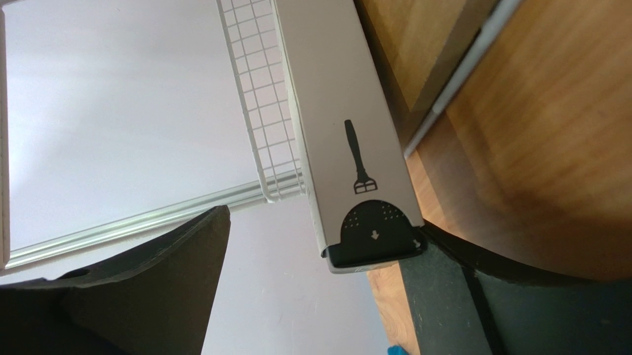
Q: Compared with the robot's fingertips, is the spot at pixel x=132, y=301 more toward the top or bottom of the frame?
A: bottom
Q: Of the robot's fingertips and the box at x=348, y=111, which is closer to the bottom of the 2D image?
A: the robot's fingertips
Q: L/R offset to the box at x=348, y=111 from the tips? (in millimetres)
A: right 15 millimetres
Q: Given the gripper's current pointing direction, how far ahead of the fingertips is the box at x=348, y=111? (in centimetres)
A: 1.5 centimetres
